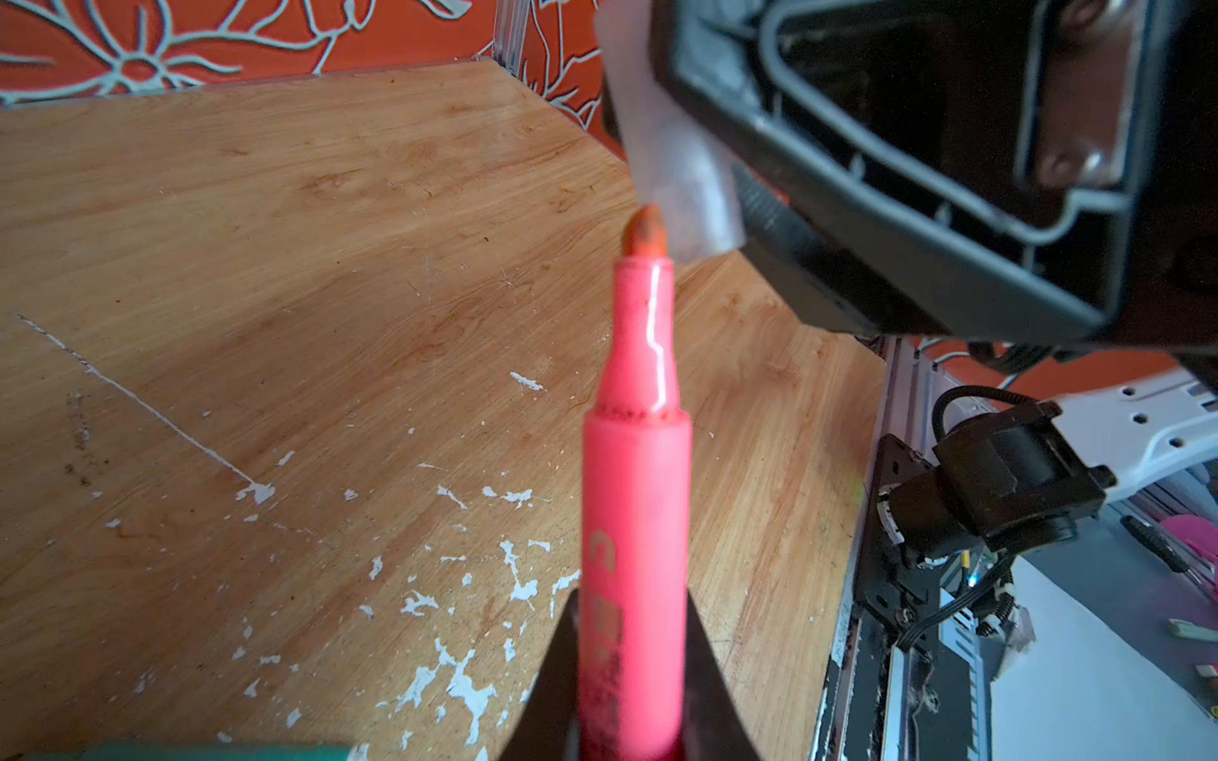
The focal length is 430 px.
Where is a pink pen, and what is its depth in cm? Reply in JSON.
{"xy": [636, 426], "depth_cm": 5.2}
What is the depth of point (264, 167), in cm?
37.6
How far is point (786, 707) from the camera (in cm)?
27.5
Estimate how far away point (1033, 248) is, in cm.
6.5
